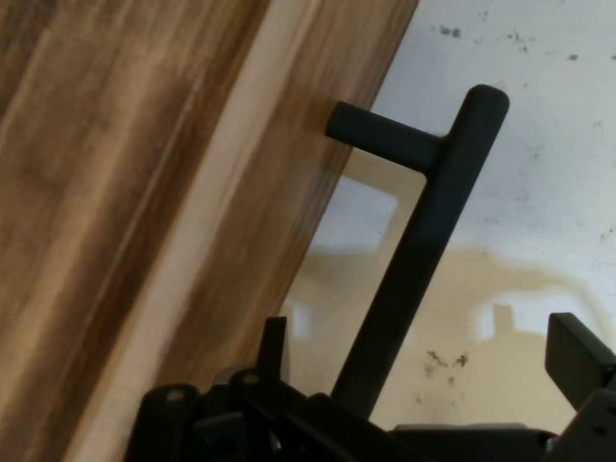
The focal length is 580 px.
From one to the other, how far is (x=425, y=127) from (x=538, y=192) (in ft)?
0.191

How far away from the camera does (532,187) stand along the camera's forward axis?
0.258 m

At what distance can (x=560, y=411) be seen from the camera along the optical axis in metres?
0.243

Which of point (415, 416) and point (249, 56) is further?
point (415, 416)

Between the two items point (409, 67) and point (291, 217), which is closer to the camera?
point (291, 217)

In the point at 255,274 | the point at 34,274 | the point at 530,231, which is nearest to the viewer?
the point at 34,274

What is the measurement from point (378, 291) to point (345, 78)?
3.16 inches

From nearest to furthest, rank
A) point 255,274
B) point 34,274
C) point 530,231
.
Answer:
point 34,274 → point 255,274 → point 530,231

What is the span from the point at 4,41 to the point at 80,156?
4.2 cm

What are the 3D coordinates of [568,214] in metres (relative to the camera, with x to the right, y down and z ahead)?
(0.112, -0.007, 0.253)

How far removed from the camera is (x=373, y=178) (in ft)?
0.906

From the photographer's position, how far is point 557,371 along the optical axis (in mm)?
165

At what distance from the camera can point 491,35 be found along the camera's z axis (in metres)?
0.271

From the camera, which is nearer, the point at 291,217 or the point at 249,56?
the point at 249,56

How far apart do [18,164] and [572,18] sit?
0.772 feet

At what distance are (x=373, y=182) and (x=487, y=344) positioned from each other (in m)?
0.089

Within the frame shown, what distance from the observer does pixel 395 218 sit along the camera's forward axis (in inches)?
10.69

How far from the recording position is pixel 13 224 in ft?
0.508

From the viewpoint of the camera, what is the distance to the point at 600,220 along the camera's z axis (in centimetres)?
24.9

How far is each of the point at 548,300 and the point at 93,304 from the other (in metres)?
0.185

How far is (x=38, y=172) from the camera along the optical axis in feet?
0.510

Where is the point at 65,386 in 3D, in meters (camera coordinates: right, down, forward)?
(-0.064, 0.041, 0.154)

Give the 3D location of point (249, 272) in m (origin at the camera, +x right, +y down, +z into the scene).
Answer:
(-0.021, 0.015, 0.202)
